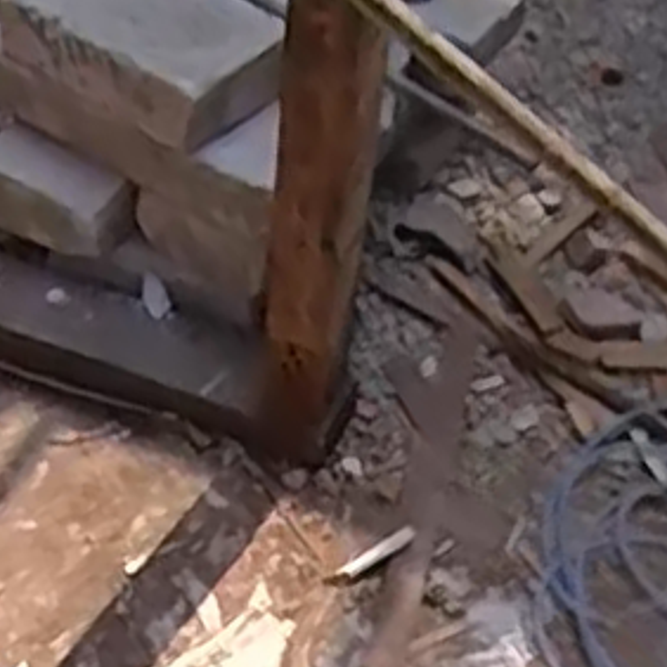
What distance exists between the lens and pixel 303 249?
1465 millimetres

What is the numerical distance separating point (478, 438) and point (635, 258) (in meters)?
0.43

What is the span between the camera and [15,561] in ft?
5.23

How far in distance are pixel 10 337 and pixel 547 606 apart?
732mm

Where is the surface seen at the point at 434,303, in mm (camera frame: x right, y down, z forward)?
(135, -40, 1929)

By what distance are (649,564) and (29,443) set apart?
0.74m

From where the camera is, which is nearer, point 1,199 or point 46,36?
point 46,36

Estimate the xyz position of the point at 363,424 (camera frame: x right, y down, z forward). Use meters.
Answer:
(0.036, 0.113, 1.762)

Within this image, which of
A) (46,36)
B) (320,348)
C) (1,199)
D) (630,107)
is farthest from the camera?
(630,107)

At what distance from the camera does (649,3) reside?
2.48m

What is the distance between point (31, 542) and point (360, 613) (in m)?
0.39

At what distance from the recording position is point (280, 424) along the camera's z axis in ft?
5.63

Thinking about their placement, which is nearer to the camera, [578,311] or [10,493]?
[10,493]

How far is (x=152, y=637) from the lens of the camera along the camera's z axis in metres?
1.55

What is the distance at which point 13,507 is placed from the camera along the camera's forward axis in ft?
5.38

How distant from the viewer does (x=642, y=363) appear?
186.8 cm

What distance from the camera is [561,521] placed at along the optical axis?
5.512ft

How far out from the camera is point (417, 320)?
1.91 metres

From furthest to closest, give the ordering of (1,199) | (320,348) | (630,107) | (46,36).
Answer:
(630,107) → (1,199) → (46,36) → (320,348)

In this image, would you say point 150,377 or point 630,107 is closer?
point 150,377

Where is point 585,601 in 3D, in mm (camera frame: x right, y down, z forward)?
(281, 301, 1614)

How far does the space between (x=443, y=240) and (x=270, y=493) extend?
0.52 meters

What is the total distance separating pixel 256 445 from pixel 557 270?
0.55m
